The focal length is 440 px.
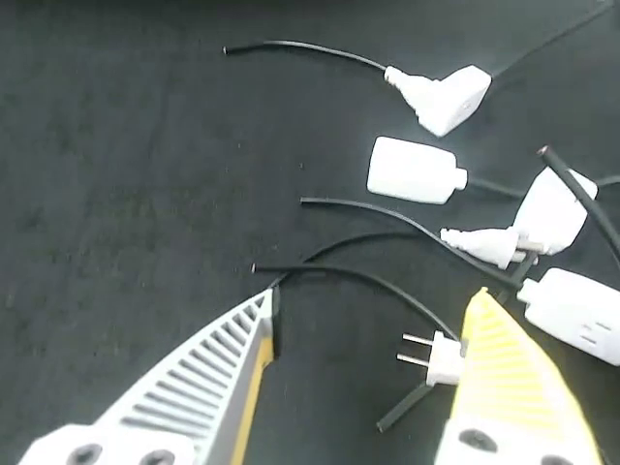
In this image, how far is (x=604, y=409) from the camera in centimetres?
21.3

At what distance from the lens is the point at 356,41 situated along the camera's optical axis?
0.338m

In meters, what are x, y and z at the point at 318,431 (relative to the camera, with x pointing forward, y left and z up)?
(0.197, -0.008, -0.091)

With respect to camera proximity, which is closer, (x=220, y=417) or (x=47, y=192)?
(x=220, y=417)

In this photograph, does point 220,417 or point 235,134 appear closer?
point 220,417

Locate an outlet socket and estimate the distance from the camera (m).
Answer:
(412,170), 0.254 m

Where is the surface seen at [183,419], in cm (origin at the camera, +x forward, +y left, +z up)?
(8.1, 2.1, -3.5)

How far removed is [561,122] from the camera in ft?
1.028

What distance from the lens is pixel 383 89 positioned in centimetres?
31.4

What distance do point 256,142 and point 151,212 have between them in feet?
0.256

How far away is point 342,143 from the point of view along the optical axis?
285mm

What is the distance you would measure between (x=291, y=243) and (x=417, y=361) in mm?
89

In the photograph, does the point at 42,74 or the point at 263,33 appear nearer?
the point at 42,74

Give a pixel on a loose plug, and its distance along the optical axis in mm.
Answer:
(438,356), 203 mm

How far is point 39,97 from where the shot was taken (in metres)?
0.281

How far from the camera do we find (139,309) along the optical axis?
0.218m

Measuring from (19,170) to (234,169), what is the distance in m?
0.121

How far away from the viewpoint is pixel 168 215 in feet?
0.808

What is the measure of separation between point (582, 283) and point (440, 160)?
9.7cm
